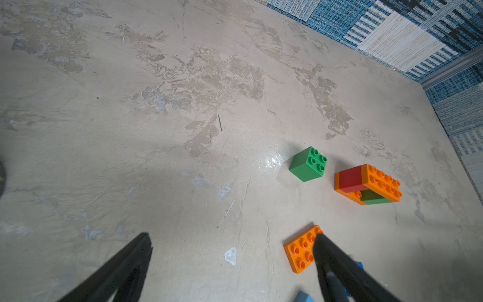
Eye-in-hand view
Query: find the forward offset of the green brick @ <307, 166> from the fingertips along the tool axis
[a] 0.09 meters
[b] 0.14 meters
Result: b
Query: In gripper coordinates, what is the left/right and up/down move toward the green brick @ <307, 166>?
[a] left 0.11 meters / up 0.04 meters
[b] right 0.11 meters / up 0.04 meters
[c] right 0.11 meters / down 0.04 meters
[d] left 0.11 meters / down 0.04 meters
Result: c
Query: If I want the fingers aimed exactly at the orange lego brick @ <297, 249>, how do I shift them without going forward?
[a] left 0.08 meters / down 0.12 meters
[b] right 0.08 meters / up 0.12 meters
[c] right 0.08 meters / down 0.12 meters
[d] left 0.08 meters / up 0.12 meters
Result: c
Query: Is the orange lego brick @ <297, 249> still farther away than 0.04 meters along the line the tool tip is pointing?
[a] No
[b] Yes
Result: b
